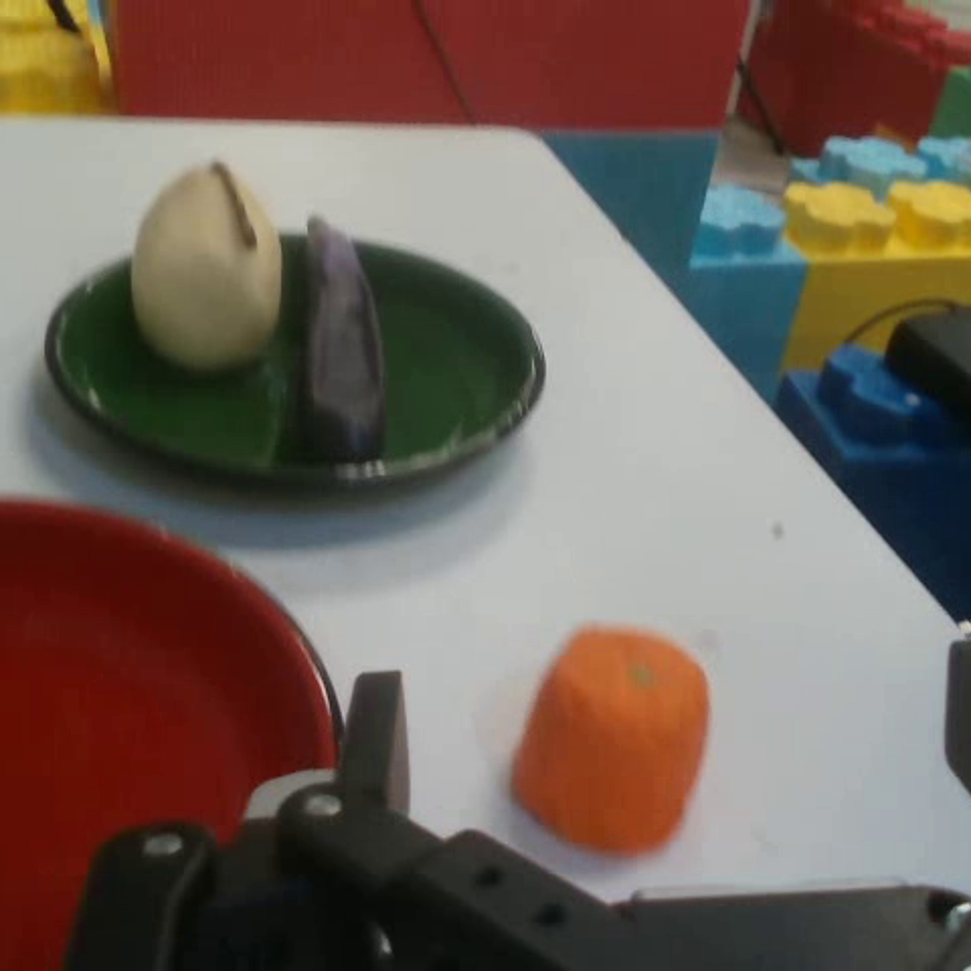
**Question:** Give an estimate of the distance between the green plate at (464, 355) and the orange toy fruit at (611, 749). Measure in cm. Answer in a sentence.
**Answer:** The distance of the green plate at (464, 355) from the orange toy fruit at (611, 749) is about 28.6 cm.

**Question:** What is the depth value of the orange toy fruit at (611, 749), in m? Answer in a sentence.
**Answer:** The distance from the camera to the orange toy fruit at (611, 749) is 0.363 m.

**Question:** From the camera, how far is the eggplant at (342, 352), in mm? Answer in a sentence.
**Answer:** Relative to the camera, the eggplant at (342, 352) sits at a depth of 540 mm.

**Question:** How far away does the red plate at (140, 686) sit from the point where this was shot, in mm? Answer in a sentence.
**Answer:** Looking through the camera, the red plate at (140, 686) is about 406 mm away.

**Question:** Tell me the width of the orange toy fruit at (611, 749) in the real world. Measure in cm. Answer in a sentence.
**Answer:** Measured across, the orange toy fruit at (611, 749) comes to 5.4 cm.

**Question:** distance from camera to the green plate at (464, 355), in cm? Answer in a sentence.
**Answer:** The green plate at (464, 355) lies at roughly 60.8 cm from the camera.

